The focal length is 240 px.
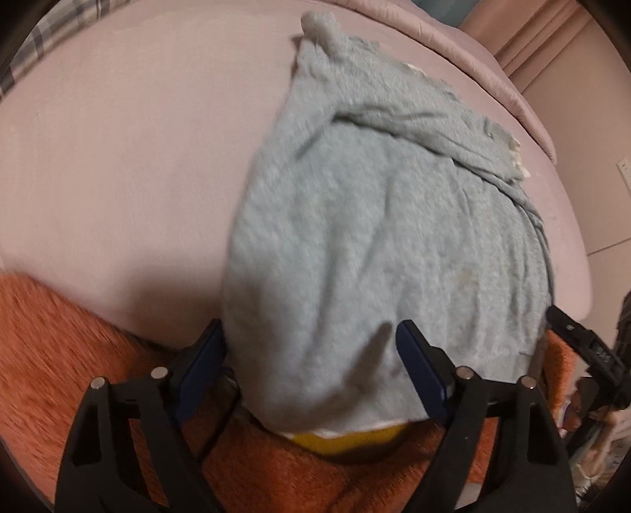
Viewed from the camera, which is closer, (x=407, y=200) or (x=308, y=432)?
(x=308, y=432)

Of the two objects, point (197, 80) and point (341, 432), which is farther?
point (197, 80)

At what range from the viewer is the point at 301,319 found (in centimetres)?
10.6

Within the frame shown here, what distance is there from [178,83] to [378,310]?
0.198m

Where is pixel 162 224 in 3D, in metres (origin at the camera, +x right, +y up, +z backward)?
(-0.071, 0.015, -0.097)

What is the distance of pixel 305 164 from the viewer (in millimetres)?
121

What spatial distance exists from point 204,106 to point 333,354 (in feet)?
0.524

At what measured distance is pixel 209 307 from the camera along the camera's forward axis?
0.101m

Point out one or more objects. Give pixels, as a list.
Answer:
- light blue-grey knit sweater [375,245]
- pink bed sheet [116,157]

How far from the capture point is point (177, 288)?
0.097 m

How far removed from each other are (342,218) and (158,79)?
0.173 m

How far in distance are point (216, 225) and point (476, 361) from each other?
0.178 meters

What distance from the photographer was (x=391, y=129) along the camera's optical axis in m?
0.156

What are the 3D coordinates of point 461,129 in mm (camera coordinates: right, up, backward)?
(163, 143, -211)

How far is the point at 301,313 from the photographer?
107 mm

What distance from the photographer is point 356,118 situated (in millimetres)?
146

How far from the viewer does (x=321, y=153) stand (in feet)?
0.414

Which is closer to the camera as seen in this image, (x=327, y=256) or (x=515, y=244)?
(x=327, y=256)
